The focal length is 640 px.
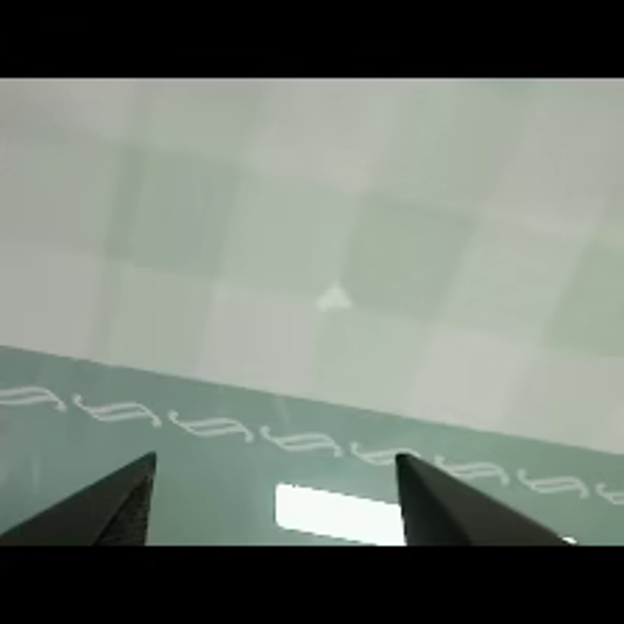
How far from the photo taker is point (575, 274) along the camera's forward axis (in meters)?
0.238

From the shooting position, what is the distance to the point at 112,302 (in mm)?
232

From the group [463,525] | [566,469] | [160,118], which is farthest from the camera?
[566,469]

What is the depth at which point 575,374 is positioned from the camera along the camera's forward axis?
0.257m

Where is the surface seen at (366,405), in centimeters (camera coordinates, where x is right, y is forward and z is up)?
(3.8, 25.7, -2.4)

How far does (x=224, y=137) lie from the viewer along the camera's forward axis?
0.690 ft

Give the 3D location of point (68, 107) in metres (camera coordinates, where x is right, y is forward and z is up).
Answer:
(-0.065, 0.204, 0.076)

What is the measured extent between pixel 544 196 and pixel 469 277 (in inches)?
1.46

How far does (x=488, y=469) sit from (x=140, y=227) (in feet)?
0.577

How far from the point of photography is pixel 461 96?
20.8cm

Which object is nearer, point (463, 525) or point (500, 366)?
point (463, 525)

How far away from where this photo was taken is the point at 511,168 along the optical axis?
0.219 meters

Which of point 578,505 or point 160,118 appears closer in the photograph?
point 160,118

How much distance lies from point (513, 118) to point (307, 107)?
2.70 inches

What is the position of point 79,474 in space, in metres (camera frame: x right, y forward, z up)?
(-0.079, 0.262, -0.053)

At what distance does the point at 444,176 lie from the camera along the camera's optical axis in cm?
21.9

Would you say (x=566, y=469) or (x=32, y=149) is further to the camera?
(x=566, y=469)

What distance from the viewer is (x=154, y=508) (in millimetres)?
272

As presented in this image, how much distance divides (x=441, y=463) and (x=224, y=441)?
9.3 cm

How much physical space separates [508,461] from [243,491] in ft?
0.373

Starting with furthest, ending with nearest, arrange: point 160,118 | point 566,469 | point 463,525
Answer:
point 566,469, point 160,118, point 463,525

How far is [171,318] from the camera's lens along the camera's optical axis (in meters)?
0.236

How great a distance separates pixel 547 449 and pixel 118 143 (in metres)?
0.210
